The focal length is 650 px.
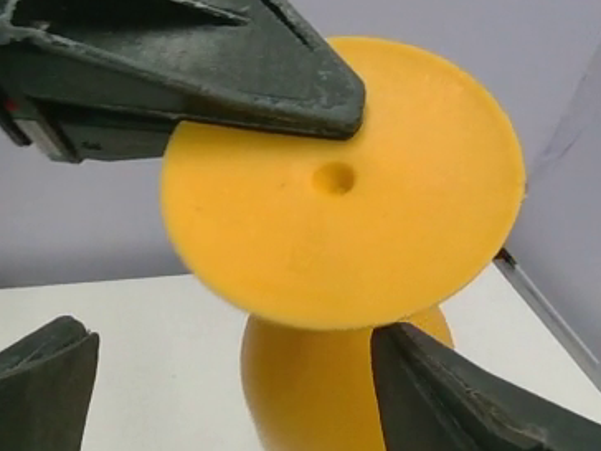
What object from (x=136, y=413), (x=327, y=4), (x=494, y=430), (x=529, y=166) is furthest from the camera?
(x=529, y=166)

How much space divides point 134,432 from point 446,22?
19.45 inches

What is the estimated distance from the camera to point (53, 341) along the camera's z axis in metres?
0.12

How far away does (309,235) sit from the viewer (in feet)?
0.43

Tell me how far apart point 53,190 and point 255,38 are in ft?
1.78

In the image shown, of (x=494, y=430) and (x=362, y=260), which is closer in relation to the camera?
(x=494, y=430)

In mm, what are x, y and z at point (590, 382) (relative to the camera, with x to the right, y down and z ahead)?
(317, 173, 733)

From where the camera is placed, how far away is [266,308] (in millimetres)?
121

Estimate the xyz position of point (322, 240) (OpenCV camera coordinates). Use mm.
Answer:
(4, 3, 130)

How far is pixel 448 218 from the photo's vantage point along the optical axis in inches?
5.11

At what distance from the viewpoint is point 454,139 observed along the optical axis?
14.0 centimetres

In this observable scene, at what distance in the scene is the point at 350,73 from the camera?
14.6 cm

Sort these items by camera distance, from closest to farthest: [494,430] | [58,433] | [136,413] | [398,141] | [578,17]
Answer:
[494,430] < [58,433] < [398,141] < [136,413] < [578,17]

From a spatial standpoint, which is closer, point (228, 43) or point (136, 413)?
point (228, 43)

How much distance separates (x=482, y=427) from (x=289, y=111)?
0.08 m

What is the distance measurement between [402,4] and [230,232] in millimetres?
560

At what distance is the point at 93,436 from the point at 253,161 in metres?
0.47

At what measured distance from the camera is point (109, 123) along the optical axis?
0.16 meters

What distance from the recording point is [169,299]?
685 mm

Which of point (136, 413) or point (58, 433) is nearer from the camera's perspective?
point (58, 433)

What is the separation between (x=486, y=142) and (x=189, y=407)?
498mm

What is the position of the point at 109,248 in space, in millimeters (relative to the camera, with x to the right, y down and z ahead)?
(-213, 26, 708)

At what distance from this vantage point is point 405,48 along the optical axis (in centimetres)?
15.5
